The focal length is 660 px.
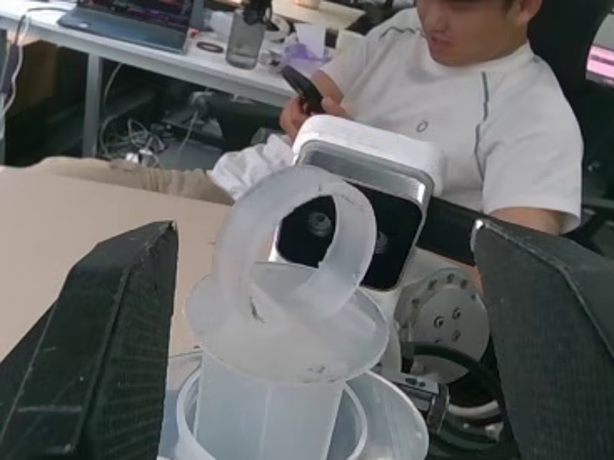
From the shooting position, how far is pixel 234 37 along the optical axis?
145.0cm

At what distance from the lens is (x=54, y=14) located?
56.63 inches

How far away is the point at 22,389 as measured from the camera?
0.06m

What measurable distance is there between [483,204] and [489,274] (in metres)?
0.87

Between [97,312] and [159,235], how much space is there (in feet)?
0.08

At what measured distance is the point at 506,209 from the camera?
911mm

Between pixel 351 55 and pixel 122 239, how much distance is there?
1.04 meters

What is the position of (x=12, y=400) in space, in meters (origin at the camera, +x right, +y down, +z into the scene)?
(-0.028, 0.017, 0.063)

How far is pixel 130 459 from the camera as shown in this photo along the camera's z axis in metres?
0.07

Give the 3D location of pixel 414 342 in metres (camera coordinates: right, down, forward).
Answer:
(0.046, 0.048, 0.285)

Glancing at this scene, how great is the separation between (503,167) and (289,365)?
855mm

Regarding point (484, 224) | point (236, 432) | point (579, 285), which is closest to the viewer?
point (579, 285)

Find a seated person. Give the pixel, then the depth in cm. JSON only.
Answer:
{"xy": [474, 85], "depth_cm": 96.7}

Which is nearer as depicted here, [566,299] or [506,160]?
[566,299]

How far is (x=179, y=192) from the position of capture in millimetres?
1019

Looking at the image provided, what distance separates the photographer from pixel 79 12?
4.911ft

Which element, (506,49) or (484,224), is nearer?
(484,224)

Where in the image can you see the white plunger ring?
(299, 240)

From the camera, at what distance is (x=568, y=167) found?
91.8 cm
